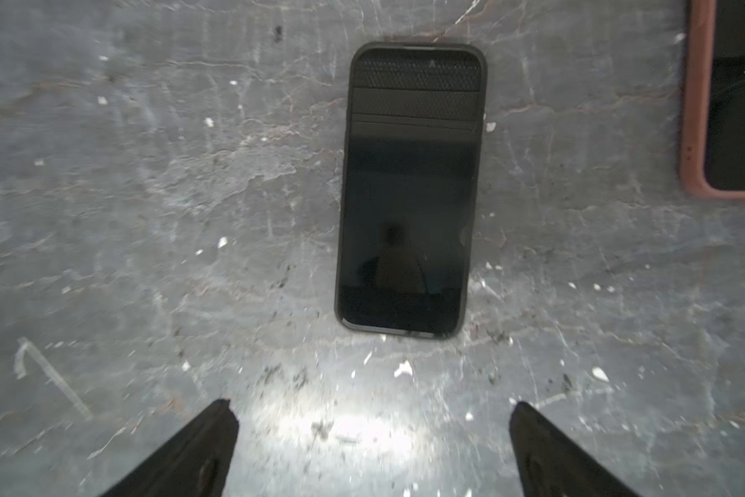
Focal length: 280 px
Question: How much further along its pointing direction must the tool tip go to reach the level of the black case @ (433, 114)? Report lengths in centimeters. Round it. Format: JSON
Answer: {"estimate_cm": 11}

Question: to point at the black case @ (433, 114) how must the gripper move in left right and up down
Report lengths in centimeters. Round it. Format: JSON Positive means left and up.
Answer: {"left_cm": -3, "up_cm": 8}

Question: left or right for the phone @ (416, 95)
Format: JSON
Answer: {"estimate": "right"}

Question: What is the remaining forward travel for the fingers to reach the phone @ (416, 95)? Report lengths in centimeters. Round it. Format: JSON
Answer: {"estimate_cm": 12}

